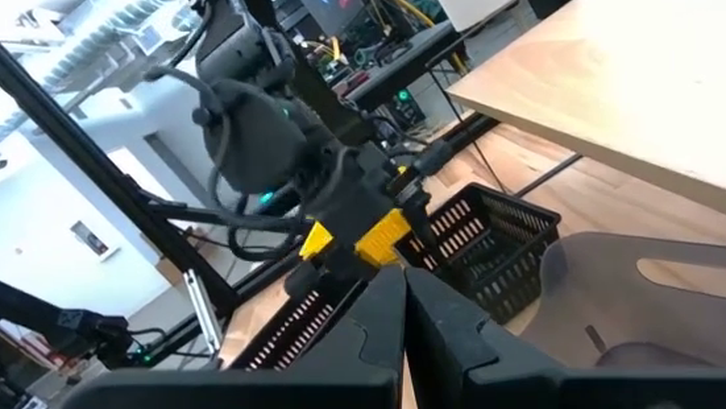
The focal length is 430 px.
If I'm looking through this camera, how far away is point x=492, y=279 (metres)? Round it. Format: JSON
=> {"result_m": 0.33}
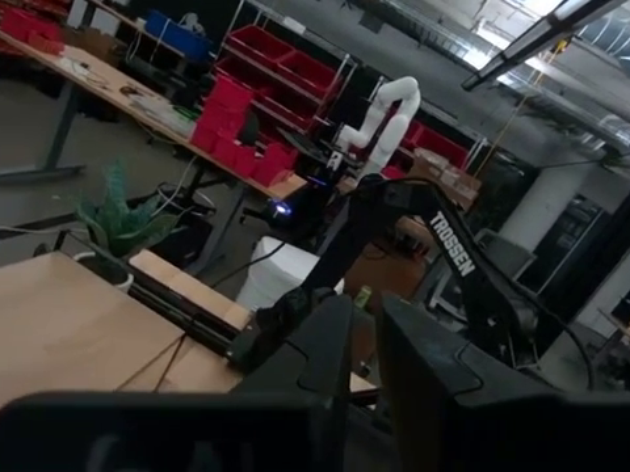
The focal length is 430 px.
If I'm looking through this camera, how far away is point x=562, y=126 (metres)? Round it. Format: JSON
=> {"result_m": 4.84}
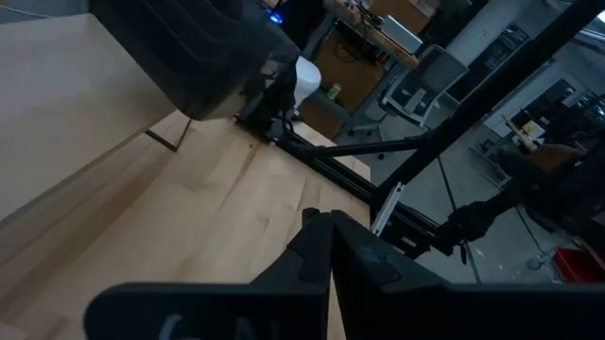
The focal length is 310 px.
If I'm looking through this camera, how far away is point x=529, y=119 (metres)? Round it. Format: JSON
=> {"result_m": 5.21}
